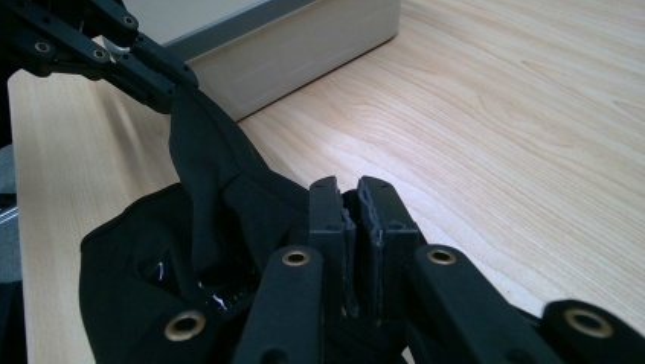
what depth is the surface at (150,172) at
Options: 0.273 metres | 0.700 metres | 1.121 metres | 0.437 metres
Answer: 0.273 metres
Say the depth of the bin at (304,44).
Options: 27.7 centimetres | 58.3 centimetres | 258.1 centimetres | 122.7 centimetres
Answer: 27.7 centimetres
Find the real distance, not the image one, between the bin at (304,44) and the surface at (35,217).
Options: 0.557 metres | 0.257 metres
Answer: 0.257 metres
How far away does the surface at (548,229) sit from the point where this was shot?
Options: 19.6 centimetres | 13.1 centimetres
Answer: 19.6 centimetres
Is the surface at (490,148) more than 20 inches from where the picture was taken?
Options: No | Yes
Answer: No
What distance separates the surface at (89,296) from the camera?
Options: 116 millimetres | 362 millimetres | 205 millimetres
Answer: 205 millimetres
